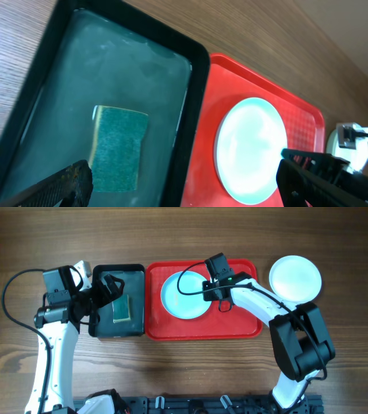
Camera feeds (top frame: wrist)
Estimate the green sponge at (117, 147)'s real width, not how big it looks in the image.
about 2.0 inches
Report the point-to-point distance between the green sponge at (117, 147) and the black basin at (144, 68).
about 4.3 inches
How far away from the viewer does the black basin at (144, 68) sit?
about 10.0 inches
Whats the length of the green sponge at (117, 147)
about 3.5 inches
